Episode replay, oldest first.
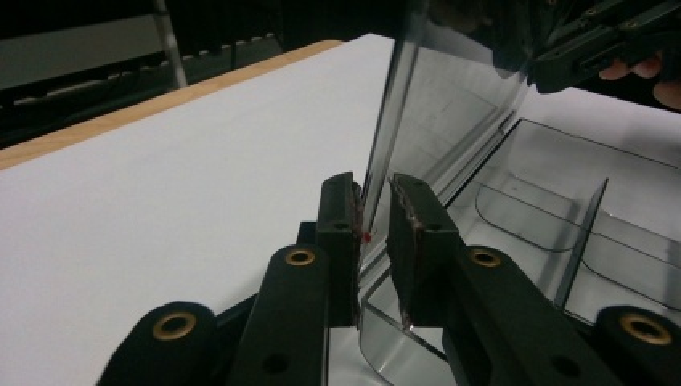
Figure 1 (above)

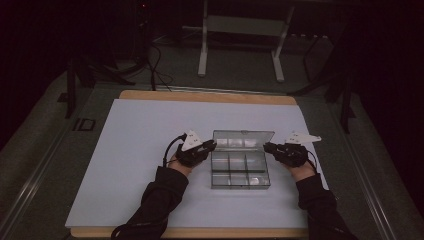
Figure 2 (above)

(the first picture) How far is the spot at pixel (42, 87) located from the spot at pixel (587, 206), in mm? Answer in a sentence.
It's about 2215 mm.
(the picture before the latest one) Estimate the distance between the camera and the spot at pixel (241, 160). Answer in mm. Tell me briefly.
Depth: 268 mm.
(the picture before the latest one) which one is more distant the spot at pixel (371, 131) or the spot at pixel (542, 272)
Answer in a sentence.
That would be the spot at pixel (371, 131).
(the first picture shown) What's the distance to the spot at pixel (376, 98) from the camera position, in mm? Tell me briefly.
Somewhere near 356 mm.
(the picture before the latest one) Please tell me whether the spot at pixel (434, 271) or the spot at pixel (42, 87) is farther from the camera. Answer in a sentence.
I'd go with the spot at pixel (42, 87).
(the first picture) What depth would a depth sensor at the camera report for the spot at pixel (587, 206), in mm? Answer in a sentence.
I'd estimate 228 mm.
